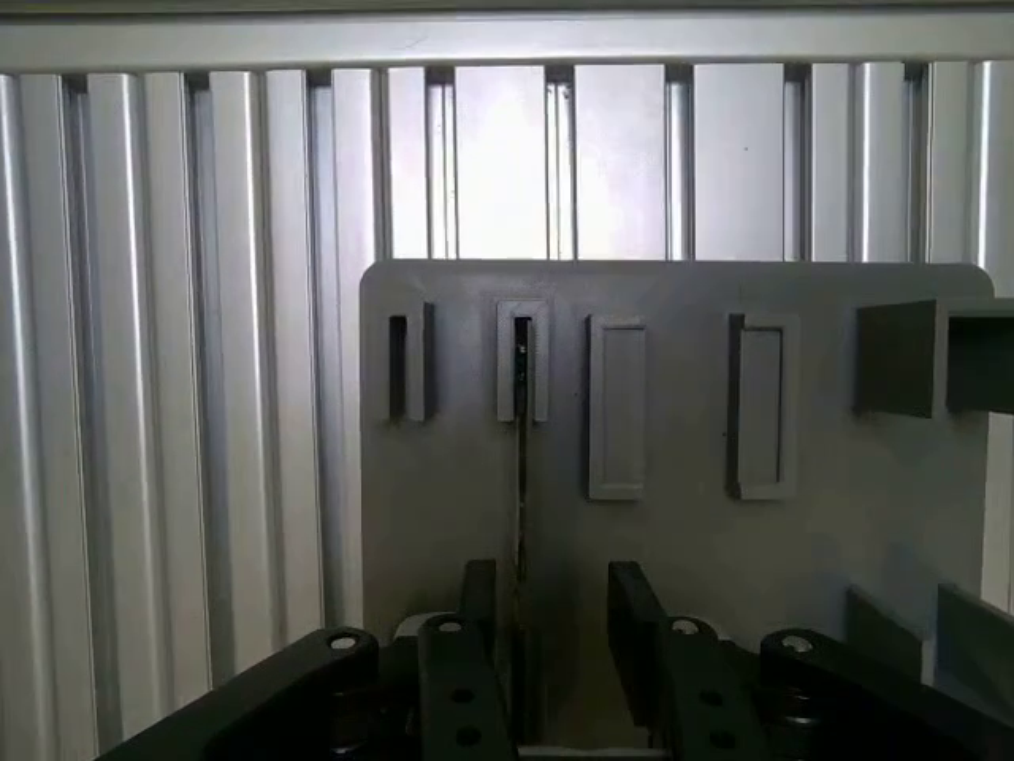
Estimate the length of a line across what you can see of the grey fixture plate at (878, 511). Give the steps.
True span ≈ 20.6 cm
Edges: (363, 503), (983, 503)
Span in pixels = 983 − 363 = 620 px
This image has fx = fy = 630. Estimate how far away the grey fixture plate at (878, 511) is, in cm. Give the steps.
Distance from the camera = focal length × true span / span in pixels = 630 × 20.6 / 620 = 20.9 cm
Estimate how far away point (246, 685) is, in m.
0.086
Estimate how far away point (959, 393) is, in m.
0.200
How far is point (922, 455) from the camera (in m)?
0.204
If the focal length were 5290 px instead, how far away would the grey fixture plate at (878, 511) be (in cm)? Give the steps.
Distance from the camera = focal length × true span / span in pixels = 5290 × 20.6 / 620 = 175.8 cm
